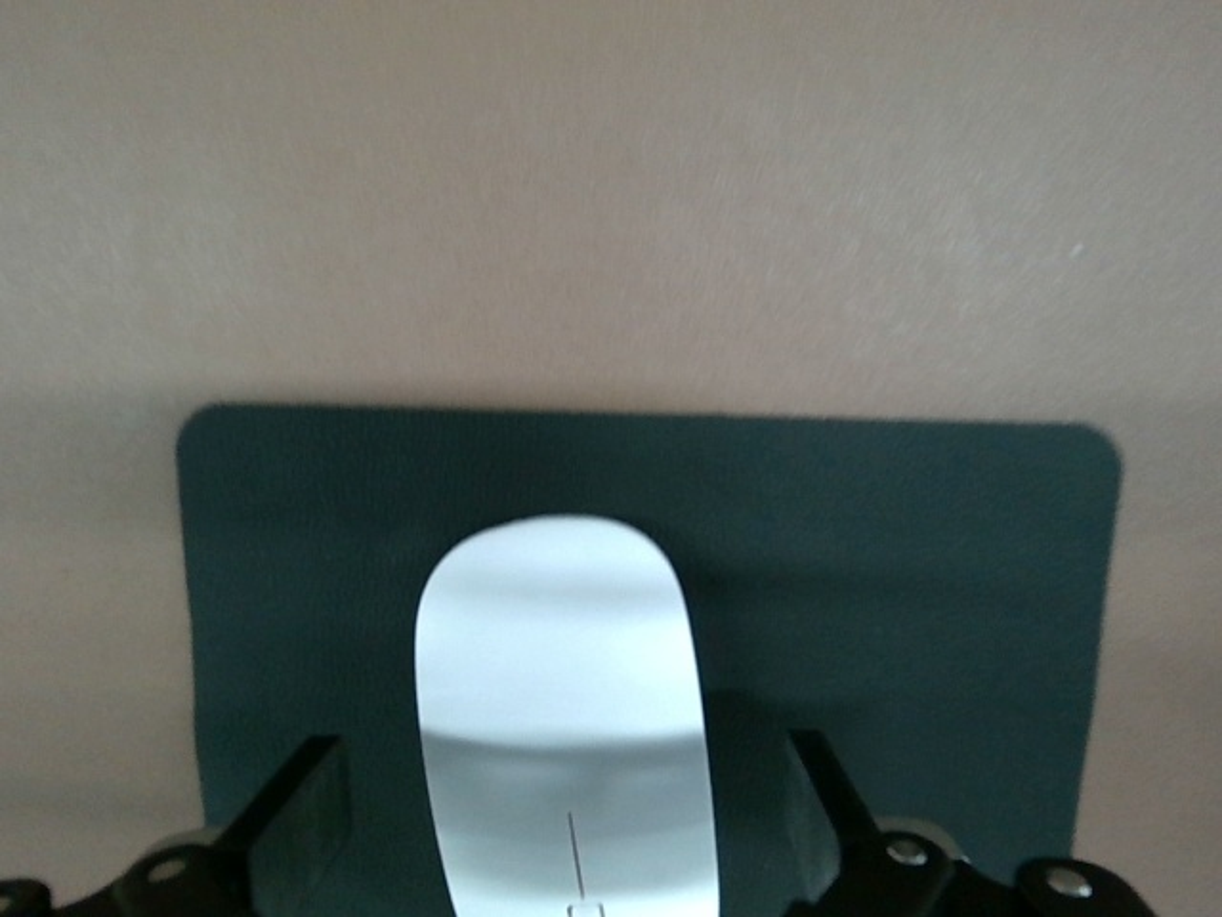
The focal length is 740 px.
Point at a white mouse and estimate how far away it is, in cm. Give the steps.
Position in the image: (562, 688)
Endpoints: (422, 737), (701, 709)
Span in the image = √((701 − 422)² + (737 − 709)²) = 280 px
Physical span ≈ 6.0 cm
Distance = focal length × physical span ÷ span in the image = 740 × 6.0 ÷ 280 = 15.9 cm
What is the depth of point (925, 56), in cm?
14.4
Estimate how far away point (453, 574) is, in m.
0.154
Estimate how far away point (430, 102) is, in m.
0.146
